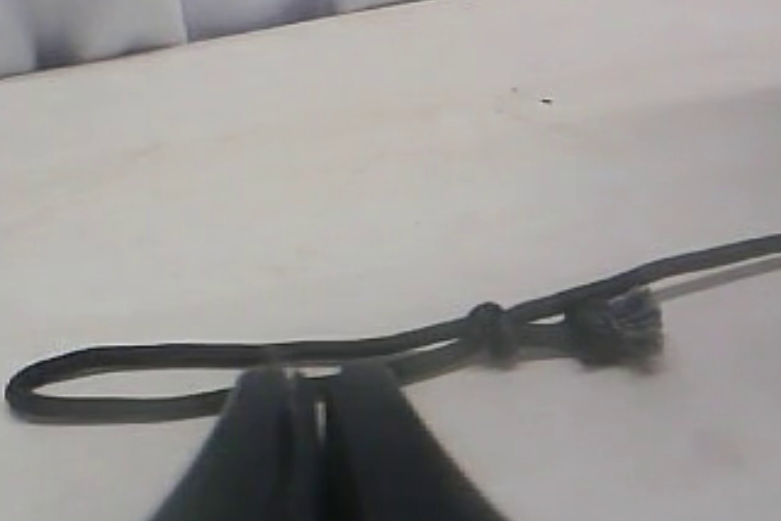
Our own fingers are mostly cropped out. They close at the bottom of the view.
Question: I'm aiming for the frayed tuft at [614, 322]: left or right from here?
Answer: right

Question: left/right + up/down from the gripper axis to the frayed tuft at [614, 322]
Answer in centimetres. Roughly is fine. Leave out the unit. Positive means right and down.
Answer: (10, 12)

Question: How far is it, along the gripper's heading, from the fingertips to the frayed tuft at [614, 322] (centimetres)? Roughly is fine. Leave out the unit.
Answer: 27

